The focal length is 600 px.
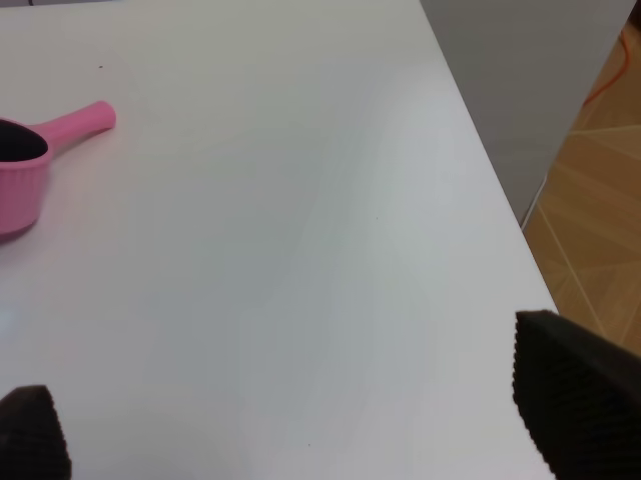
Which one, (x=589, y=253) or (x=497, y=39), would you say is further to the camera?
(x=589, y=253)

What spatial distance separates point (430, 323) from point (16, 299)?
10.49 inches

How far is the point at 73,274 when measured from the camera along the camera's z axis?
16.04 inches

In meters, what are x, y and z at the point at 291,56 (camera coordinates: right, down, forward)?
(-0.025, -0.175, 0.565)

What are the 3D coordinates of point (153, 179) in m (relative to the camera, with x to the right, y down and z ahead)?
(-0.126, -0.049, 0.464)

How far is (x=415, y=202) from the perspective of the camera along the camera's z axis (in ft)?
1.470

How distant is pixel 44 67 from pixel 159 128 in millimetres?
143

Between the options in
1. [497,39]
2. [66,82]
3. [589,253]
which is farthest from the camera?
[589,253]

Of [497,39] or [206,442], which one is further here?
[497,39]

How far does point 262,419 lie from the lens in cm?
34.3

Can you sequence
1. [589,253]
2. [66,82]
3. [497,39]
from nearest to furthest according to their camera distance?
[66,82], [497,39], [589,253]

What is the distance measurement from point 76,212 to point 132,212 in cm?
4.0

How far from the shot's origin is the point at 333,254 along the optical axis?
1.370 feet

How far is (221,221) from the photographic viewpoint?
43.7 centimetres

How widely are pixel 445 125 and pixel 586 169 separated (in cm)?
133.3

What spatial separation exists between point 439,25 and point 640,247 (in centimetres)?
105.8

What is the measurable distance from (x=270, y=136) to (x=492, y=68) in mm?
415

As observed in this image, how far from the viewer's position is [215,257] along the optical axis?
416 mm

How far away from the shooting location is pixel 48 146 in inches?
15.79

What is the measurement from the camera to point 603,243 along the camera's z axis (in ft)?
4.965

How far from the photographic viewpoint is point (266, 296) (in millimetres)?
396

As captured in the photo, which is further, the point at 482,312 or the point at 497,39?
the point at 497,39

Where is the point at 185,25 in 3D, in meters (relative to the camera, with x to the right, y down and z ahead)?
(-0.131, -0.216, 0.600)
